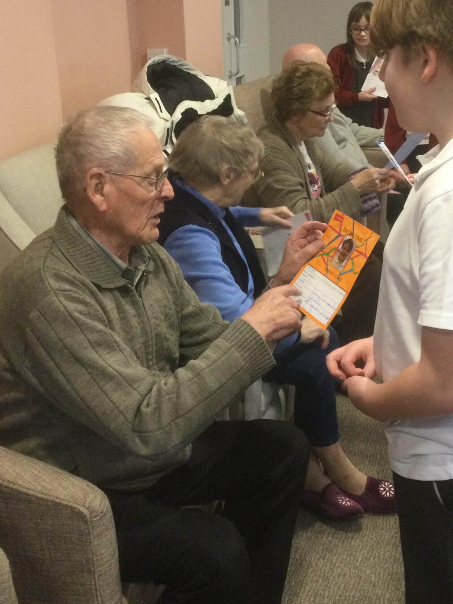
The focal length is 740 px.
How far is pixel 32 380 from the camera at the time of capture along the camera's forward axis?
4.22 feet

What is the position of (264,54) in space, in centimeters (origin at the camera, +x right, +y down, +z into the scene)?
(28, -182, 530)

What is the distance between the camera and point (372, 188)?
2573 millimetres

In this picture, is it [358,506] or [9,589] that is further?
[358,506]

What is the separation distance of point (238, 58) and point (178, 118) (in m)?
2.40

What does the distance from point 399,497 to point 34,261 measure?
71 cm

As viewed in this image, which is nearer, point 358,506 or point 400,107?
point 400,107

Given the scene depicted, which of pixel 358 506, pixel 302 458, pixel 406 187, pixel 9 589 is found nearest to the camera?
pixel 9 589

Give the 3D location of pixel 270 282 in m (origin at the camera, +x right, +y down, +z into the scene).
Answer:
(0.13, -0.06, 2.15)

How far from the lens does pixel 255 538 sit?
5.32 feet

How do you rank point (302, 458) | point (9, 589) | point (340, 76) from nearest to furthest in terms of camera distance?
point (9, 589) < point (302, 458) < point (340, 76)

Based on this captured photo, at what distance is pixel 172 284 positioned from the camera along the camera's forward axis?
5.04ft

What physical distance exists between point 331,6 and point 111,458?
181 inches

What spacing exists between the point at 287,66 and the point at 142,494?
2164 millimetres

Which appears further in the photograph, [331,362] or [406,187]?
[406,187]

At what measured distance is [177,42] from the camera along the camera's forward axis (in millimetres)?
3386

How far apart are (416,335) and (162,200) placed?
25.1 inches

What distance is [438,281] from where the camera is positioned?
85 cm

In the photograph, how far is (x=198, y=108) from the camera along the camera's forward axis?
2.68 metres

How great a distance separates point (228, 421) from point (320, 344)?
41 cm

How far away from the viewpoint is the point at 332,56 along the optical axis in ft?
13.5

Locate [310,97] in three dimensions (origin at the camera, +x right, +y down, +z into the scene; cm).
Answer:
(30, -72, 255)

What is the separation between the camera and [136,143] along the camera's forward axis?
4.43 ft
